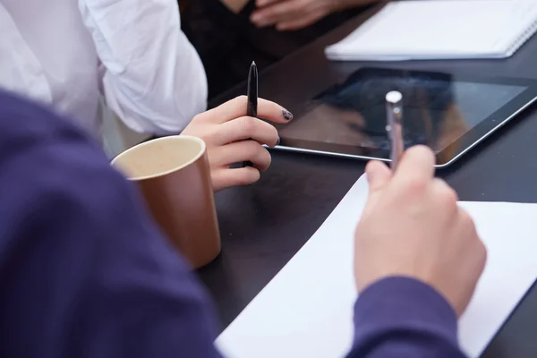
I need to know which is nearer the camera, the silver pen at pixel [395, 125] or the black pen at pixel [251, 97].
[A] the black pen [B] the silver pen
B
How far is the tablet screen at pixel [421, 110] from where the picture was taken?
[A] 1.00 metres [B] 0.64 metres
A
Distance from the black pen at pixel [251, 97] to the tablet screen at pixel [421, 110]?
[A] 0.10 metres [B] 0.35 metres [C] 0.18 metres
C
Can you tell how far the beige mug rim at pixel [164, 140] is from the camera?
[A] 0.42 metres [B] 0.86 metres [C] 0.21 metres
B
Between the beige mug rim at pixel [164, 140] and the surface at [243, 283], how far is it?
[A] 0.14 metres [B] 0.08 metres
A
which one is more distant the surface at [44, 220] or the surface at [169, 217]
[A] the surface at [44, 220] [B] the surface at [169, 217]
B
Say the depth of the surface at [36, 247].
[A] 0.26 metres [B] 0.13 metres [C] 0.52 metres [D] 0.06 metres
C
